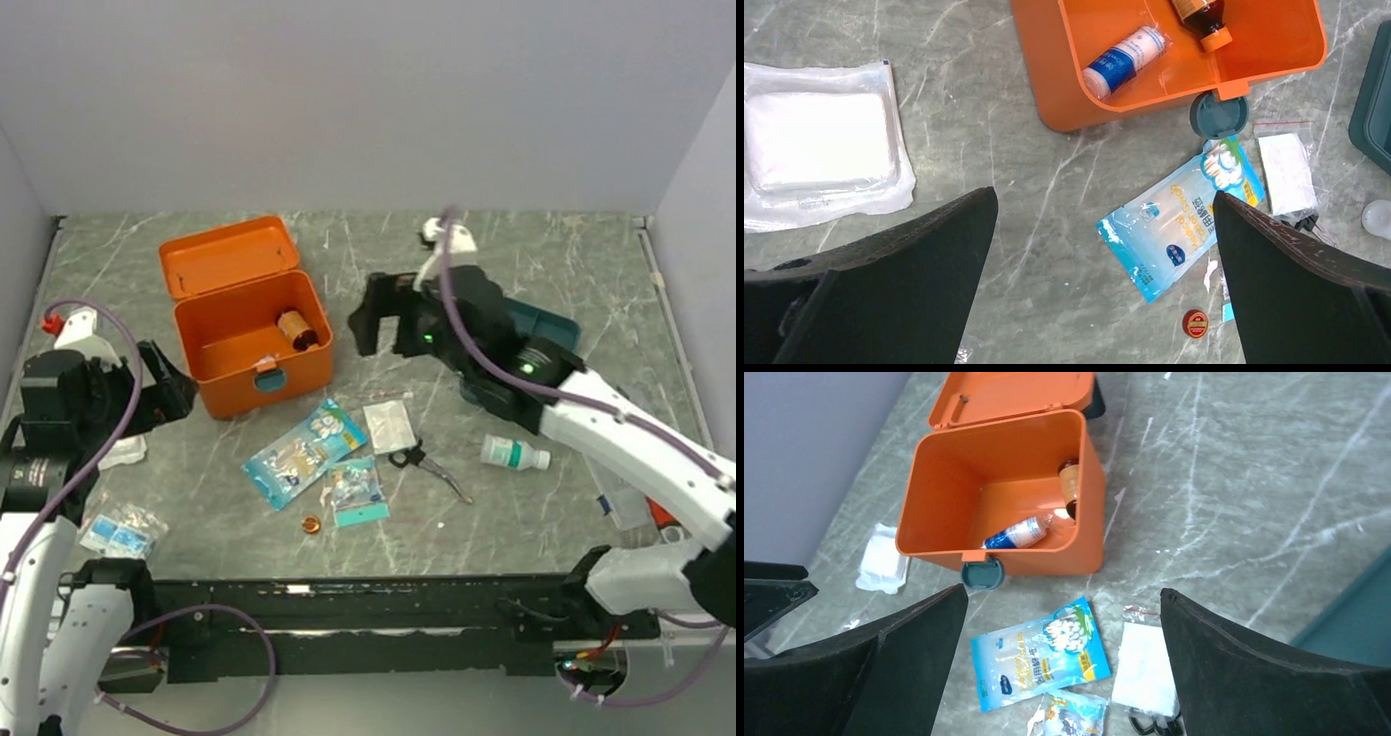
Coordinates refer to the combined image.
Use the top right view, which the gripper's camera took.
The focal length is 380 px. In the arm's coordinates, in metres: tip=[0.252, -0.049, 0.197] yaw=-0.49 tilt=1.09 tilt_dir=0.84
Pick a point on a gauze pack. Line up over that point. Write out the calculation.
Gauze pack: pixel (820, 142)
Where the gripper would land: (1016, 203)
Error right in the image ≈ -0.134 m
Error up in the image ≈ 0.037 m
Image right, in the arm's axes = (cos(yaw), sin(yaw)) = (cos(-0.49), sin(-0.49)) = (0.882, -0.471)
Image up, in the arm's axes = (-sin(yaw), cos(yaw)) = (0.471, 0.882)
Move = error right · image right + error up · image up = -0.134 · (0.882, -0.471) + 0.037 · (0.471, 0.882) = (-0.101, 0.096) m
Goal = tip + move = (0.252, -0.049) + (-0.101, 0.096) = (0.151, 0.047) m
Distance to move = √((-0.101)² + 0.096²) = 0.139 m
Already lined up (within 0.02 m)? 0.139 ≥ 0.02, so no
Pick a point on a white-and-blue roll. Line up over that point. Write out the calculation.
White-and-blue roll: pixel (1126, 57)
Where the gripper would land: (1016, 203)
Error right in the image ≈ 0.080 m
Error up in the image ≈ 0.126 m
Image right, in the arm's axes = (cos(yaw), sin(yaw)) = (cos(-0.49), sin(-0.49)) = (0.882, -0.471)
Image up, in the arm's axes = (-sin(yaw), cos(yaw)) = (0.471, 0.882)
Move = error right · image right + error up · image up = 0.080 · (0.882, -0.471) + 0.126 · (0.471, 0.882) = (0.130, 0.073) m
Goal = tip + move = (0.252, -0.049) + (0.130, 0.073) = (0.382, 0.024) m
Distance to move = √(0.130² + 0.073²) = 0.149 m
Already lined up (within 0.02 m)? 0.149 ≥ 0.02, so no
